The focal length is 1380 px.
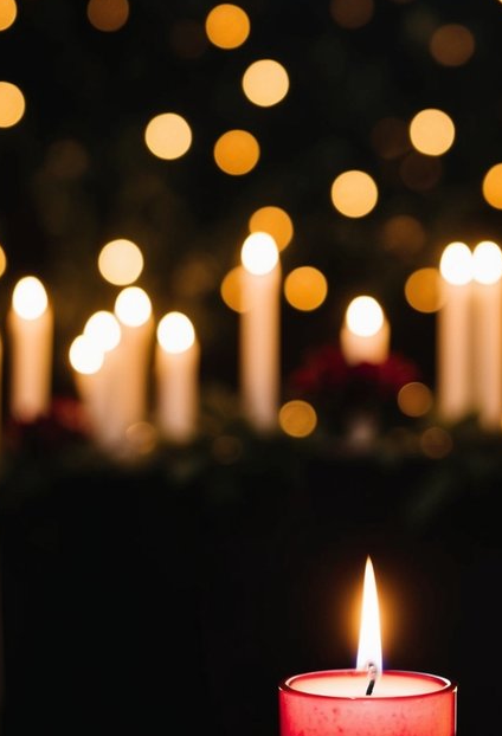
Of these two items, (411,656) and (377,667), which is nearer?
(377,667)

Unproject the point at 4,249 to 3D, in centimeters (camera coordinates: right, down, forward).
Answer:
(-74, -36, 423)

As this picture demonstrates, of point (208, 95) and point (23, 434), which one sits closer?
point (23, 434)

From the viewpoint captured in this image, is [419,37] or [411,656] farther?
[419,37]

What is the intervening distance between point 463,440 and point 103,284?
5.61ft

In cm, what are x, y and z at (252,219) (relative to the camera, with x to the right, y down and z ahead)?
(1, -44, 413)

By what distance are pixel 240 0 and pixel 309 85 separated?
34cm

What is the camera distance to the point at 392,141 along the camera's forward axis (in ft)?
13.7

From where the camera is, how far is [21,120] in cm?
428

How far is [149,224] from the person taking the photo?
13.5 feet

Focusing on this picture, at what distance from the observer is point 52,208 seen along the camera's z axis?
412 centimetres

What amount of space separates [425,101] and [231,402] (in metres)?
1.70

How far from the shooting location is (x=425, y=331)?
410 cm

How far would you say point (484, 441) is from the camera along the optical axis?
8.71ft

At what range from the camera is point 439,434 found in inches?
106

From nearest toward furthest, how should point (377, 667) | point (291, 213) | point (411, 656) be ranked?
1. point (377, 667)
2. point (411, 656)
3. point (291, 213)

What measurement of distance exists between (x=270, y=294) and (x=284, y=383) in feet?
4.05

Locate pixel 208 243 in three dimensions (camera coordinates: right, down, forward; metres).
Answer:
(-0.12, -0.37, 4.09)

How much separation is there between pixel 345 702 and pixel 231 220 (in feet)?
12.1

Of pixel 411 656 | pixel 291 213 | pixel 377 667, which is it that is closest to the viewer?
pixel 377 667

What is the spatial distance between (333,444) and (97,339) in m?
0.61

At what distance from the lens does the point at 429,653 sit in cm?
276

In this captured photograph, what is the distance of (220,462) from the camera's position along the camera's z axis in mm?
2700
